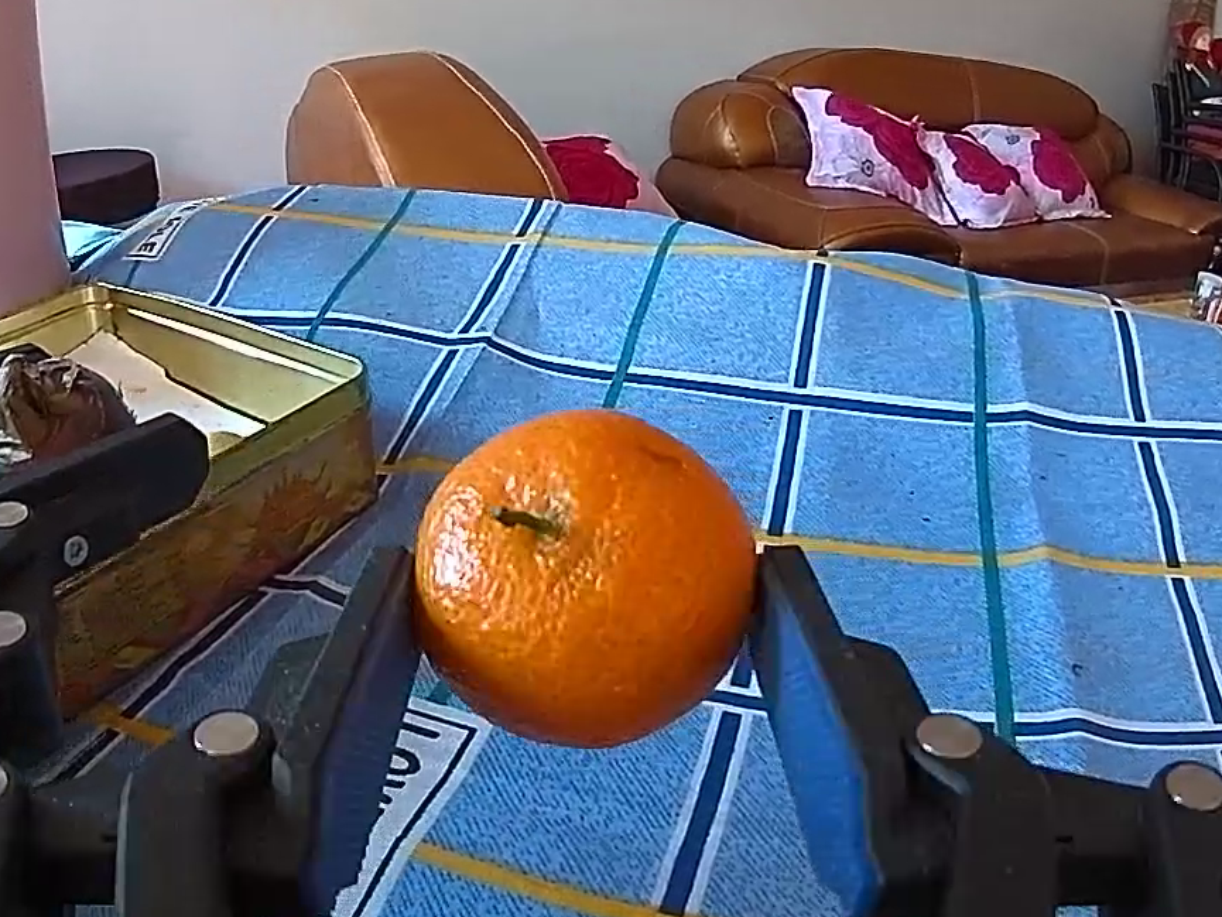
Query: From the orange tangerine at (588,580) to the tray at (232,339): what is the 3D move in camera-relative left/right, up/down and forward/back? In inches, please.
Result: left by 5.9, up by 1.1 and forward by 9.9
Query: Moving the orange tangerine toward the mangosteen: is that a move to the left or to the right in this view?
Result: left
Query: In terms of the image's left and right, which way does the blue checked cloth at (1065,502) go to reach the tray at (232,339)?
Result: left
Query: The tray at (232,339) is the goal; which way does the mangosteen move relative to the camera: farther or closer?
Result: farther
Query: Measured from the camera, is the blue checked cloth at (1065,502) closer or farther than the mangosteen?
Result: farther
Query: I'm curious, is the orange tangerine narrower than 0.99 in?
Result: no
